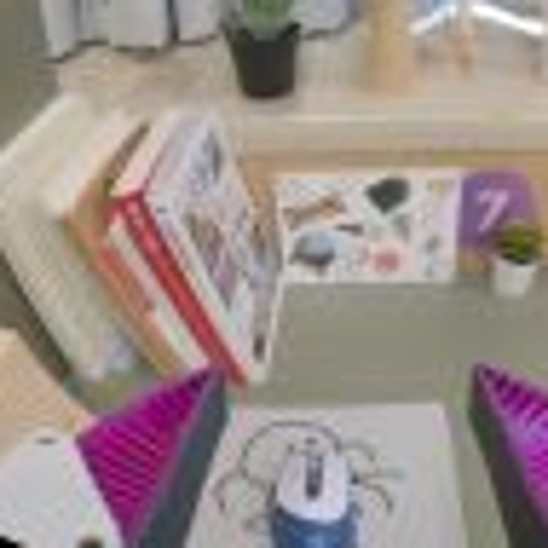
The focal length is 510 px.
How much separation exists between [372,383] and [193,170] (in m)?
0.28

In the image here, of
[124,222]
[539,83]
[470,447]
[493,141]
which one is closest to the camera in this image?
[124,222]

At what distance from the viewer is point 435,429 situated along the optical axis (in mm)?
459

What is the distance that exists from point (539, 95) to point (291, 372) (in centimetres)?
43.1

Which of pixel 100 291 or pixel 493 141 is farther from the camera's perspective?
pixel 493 141

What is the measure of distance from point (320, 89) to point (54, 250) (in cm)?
35.3

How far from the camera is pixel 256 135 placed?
1.737ft

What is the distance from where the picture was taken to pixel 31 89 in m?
0.46

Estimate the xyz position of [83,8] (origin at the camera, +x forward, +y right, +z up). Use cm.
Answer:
(79.1, -36.9, 46.4)

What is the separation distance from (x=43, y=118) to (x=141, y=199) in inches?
7.50

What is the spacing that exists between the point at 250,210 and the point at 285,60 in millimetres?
175

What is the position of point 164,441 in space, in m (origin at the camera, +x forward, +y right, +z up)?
(0.124, -0.029, -0.044)

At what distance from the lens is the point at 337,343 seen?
0.56 metres

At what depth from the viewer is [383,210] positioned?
1.850 ft

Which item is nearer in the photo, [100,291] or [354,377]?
[100,291]

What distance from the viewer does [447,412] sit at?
0.47 metres

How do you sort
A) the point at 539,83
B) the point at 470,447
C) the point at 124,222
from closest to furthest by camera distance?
the point at 124,222, the point at 470,447, the point at 539,83

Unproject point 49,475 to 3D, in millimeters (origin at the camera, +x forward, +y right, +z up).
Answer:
(95, -50, -46)

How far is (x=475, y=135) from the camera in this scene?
0.49 meters

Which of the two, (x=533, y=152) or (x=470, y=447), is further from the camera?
(x=533, y=152)

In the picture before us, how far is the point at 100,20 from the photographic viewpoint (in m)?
0.77

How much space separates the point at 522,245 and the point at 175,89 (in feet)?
1.55

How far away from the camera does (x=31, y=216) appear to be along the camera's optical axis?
416 mm
